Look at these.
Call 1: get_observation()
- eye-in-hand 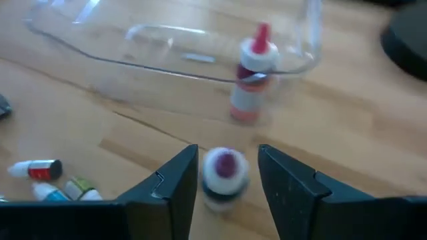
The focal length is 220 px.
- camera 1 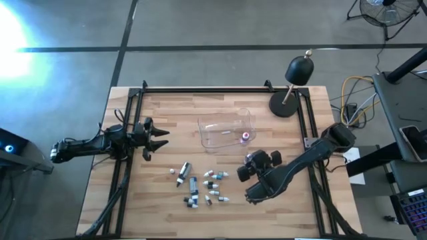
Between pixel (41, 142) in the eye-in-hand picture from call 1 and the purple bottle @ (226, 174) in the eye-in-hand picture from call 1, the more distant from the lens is pixel (41, 142) in the eye-in-hand picture from call 1.
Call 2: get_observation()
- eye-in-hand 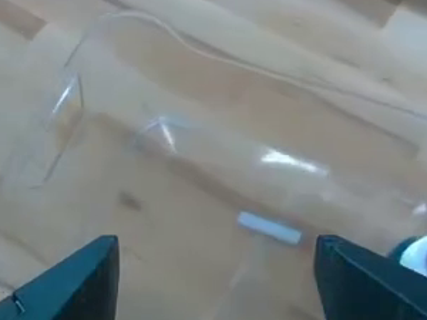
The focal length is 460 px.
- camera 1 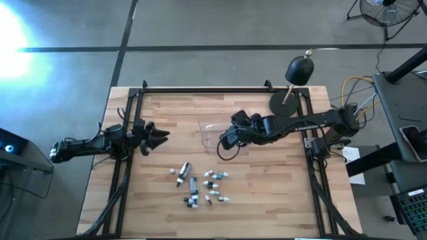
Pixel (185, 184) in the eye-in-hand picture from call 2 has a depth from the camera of 342 mm.
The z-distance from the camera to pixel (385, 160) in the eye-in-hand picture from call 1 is 239 mm.
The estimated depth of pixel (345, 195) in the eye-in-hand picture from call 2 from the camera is 334 mm.
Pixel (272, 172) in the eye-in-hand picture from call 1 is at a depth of 88 mm.
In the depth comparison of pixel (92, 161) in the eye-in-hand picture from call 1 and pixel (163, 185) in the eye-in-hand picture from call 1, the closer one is pixel (163, 185) in the eye-in-hand picture from call 1.
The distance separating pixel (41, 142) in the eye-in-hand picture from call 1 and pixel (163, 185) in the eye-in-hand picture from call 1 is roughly 257 mm.
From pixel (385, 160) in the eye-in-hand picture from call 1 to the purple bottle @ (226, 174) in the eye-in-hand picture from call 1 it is 216 mm.
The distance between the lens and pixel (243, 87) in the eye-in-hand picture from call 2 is 374 mm.
